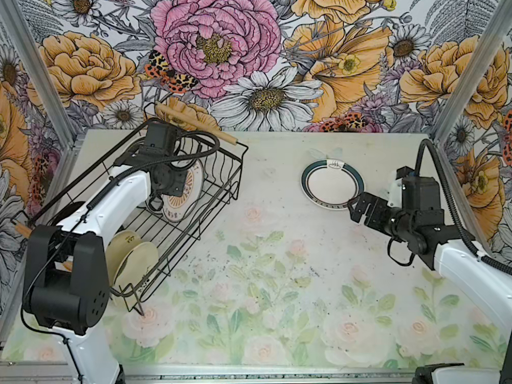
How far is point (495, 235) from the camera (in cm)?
101.9
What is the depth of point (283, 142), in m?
1.244
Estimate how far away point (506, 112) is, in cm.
97.2
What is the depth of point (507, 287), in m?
0.502
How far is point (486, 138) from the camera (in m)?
1.057
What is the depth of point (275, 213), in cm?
106.1
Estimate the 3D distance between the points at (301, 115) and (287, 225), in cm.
38.0
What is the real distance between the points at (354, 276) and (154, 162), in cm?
56.9
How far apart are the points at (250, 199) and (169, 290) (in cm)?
32.6
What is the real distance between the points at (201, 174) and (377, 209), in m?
0.469
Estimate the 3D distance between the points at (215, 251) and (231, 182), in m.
0.180
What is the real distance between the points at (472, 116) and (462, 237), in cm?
68.7
